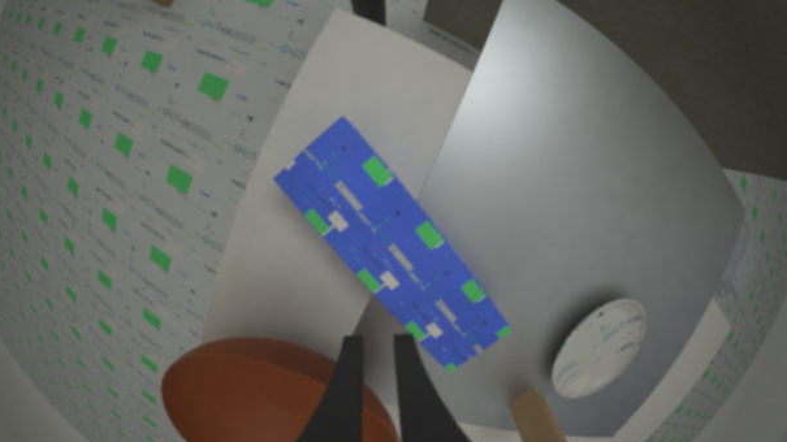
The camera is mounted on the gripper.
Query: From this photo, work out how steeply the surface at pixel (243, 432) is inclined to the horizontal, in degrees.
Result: 49
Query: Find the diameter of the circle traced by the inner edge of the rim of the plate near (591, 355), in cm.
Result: 13.4
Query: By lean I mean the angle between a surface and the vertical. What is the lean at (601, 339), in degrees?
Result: 90
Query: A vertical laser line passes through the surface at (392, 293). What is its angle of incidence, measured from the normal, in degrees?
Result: 0
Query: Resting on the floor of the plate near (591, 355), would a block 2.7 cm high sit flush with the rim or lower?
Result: no
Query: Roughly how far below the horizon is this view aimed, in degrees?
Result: 77
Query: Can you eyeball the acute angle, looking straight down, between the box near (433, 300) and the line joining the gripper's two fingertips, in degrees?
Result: 52
